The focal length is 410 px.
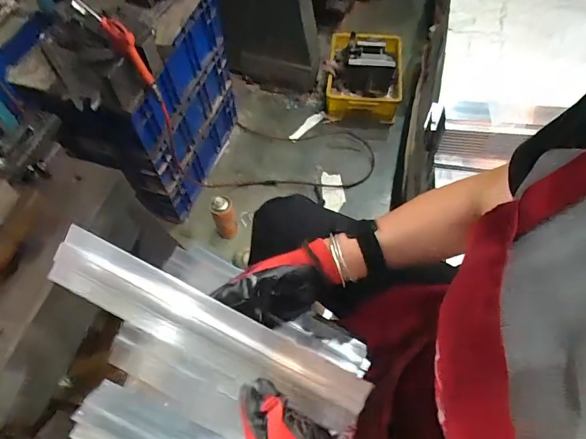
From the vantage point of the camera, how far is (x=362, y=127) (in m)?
1.471

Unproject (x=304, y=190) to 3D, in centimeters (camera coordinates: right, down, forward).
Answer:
(3.8, -9.9, 137.0)

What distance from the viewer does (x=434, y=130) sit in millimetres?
946

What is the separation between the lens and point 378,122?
1468mm

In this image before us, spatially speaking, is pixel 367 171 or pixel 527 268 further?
pixel 367 171

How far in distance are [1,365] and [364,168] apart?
3.822 ft

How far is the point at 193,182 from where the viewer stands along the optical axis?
123.0cm

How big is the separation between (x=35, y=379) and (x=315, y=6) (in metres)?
1.516

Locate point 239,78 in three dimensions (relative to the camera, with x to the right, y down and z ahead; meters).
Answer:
(-0.206, -0.544, 1.568)

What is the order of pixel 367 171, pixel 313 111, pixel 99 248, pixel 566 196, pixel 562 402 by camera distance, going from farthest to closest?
pixel 313 111 > pixel 367 171 > pixel 99 248 > pixel 566 196 > pixel 562 402

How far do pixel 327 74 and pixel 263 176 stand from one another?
0.467 m

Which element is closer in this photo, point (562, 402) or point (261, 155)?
point (562, 402)

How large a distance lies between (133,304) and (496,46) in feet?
3.782

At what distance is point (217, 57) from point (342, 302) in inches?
37.33

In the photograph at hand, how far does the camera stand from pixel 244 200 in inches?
54.50

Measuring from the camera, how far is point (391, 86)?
4.717 ft

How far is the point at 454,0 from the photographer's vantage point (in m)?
1.241

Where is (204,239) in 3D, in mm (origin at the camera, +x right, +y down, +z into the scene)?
(-290, 66, 1332)

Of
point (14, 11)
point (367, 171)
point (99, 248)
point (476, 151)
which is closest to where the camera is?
point (99, 248)

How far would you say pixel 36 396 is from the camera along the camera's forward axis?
0.509 meters

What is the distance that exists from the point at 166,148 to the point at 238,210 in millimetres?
390

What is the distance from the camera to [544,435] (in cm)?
21.9

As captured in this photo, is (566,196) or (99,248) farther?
(99,248)
